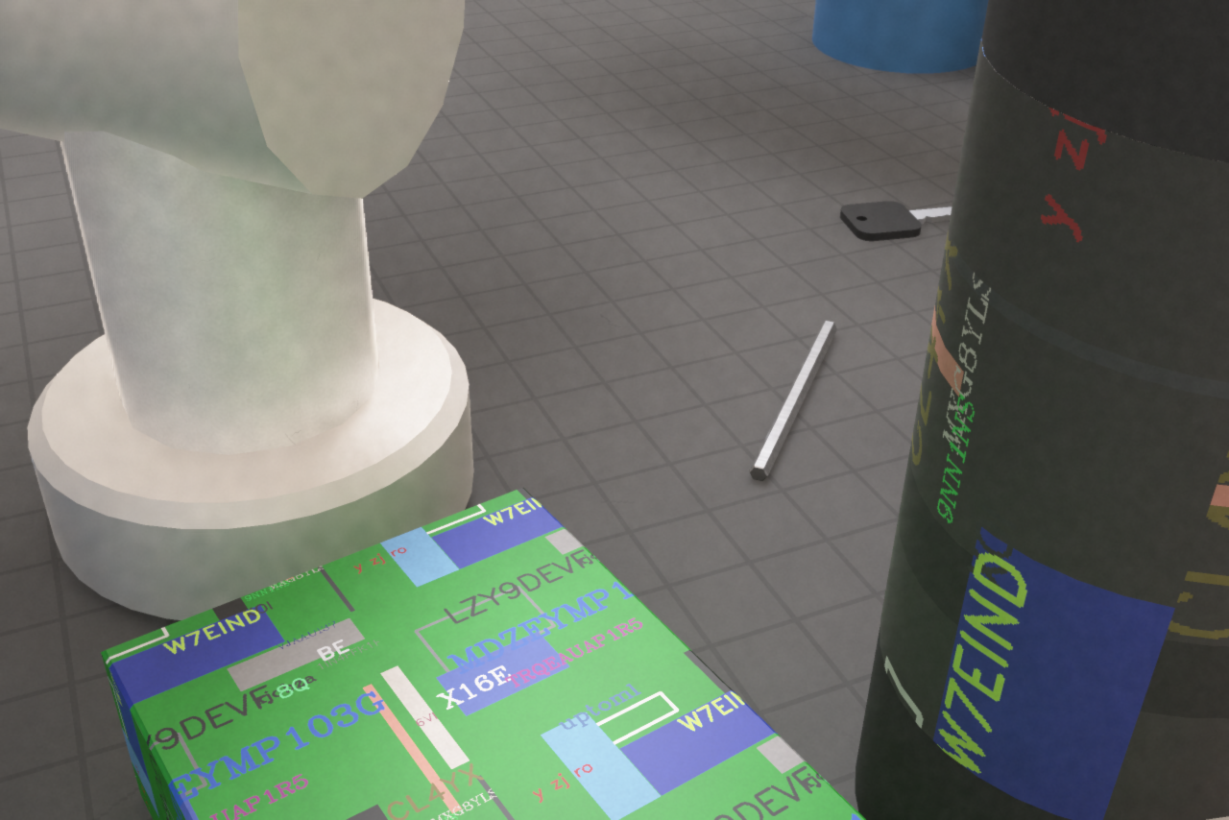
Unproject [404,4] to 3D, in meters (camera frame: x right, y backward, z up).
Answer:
(-0.042, -0.263, 0.082)

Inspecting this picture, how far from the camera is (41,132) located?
26.6 centimetres

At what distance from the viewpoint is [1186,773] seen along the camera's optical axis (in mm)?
197

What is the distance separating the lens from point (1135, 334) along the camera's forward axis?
0.163 meters

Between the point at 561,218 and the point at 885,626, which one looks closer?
the point at 885,626

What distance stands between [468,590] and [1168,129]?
151 millimetres

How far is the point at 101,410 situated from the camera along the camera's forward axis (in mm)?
307

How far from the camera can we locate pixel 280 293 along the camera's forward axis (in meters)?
0.277

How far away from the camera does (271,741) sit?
0.713 feet

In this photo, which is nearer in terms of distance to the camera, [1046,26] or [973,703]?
[1046,26]

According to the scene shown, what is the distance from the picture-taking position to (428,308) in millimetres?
421

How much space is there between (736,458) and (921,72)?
33.1cm

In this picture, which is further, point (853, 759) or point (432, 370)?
point (432, 370)

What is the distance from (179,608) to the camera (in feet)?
0.955

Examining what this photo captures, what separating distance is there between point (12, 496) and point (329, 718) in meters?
0.159

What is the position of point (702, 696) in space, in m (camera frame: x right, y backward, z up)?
(0.015, -0.227, -0.050)

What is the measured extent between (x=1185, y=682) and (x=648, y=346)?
0.774 ft

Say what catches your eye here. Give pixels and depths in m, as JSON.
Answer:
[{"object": "key", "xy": [888, 220], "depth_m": 0.474}]
